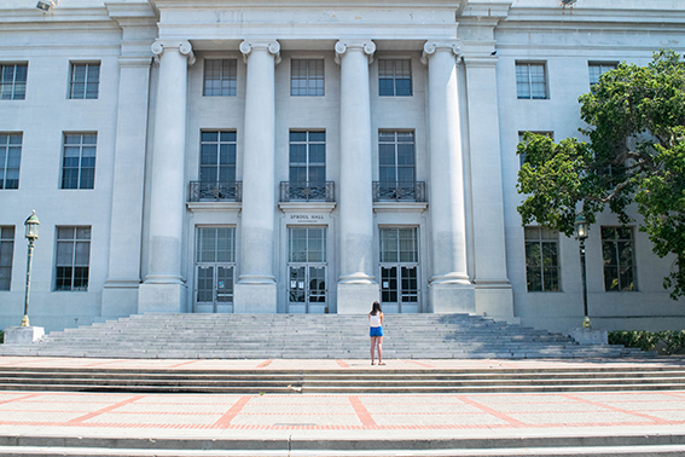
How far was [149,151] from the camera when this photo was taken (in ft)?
87.8

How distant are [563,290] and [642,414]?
1677 cm

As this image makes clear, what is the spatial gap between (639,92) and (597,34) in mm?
6332

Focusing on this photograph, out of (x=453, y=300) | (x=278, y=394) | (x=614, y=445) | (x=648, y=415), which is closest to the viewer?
(x=614, y=445)

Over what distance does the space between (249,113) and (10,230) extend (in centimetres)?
1210

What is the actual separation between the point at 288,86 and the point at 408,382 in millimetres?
17303

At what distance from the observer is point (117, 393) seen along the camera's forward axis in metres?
13.7

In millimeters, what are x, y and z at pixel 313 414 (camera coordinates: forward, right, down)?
(10793, -517, 3248)

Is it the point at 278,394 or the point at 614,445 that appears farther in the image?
the point at 278,394

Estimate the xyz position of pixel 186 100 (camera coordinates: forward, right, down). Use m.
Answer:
(27.29, -7.09, -5.80)

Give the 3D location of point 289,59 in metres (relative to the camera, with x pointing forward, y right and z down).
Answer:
(28.17, -2.49, -7.87)

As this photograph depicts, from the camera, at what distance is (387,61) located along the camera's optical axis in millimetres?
28508

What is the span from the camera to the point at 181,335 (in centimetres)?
2121

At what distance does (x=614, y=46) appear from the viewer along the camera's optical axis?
95.2 ft

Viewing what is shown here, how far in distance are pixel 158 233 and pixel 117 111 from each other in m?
6.37

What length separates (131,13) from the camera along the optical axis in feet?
88.8

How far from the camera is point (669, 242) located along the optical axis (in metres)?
21.4

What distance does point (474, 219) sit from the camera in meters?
26.9

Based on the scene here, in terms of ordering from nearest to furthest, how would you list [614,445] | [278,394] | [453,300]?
[614,445] < [278,394] < [453,300]

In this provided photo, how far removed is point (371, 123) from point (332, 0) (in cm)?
568

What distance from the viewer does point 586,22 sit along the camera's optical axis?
28.8 m

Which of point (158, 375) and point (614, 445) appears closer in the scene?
point (614, 445)

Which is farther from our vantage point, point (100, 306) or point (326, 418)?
point (100, 306)
